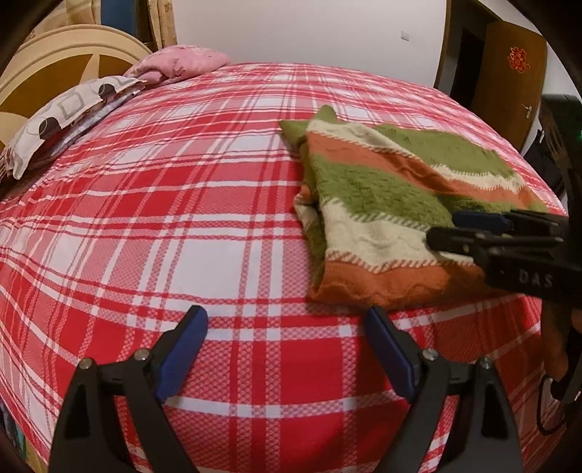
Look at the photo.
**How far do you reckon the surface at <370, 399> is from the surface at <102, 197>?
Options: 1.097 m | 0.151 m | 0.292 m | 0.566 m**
0.292 m

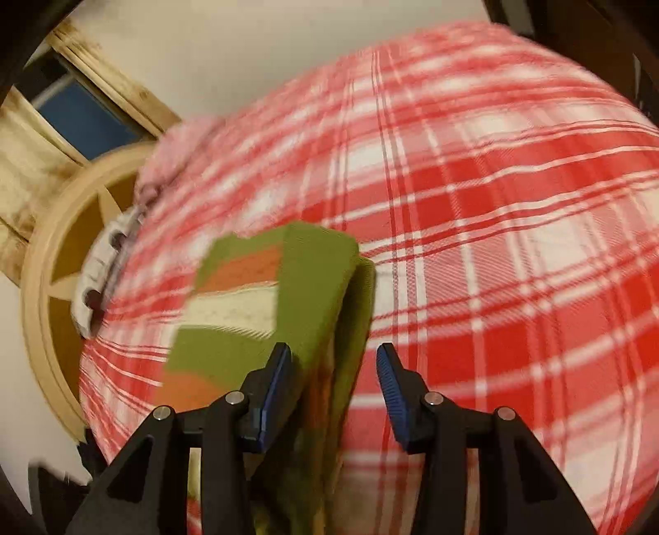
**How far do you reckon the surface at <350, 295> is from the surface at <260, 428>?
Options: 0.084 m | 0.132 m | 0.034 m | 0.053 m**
0.132 m

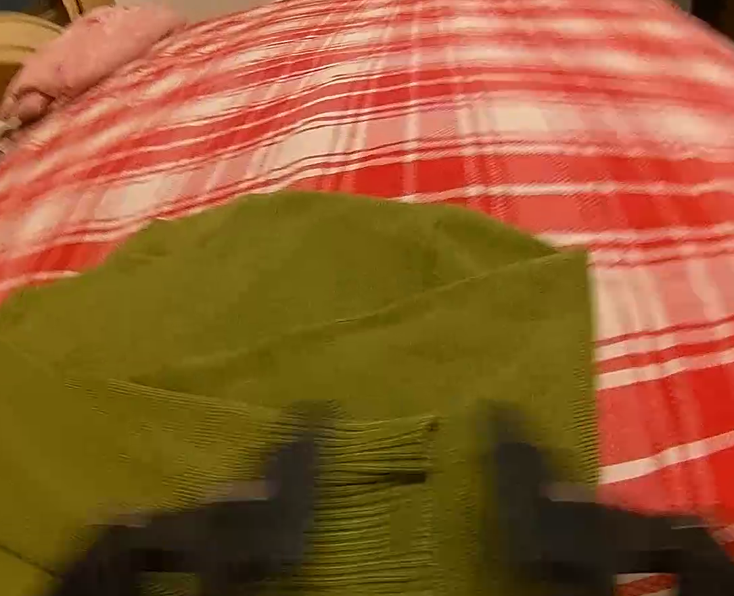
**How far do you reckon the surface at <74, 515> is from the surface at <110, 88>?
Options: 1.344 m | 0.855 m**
0.855 m

